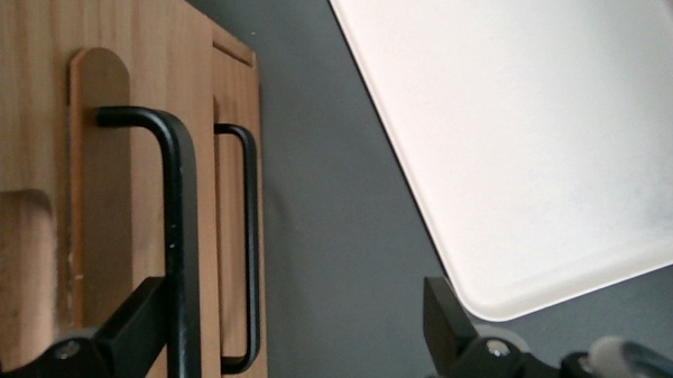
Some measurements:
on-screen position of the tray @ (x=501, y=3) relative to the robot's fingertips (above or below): above
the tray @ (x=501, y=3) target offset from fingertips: 17.6 centimetres right, 14.3 centimetres up and 26.2 centimetres forward
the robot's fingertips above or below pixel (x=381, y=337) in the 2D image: above
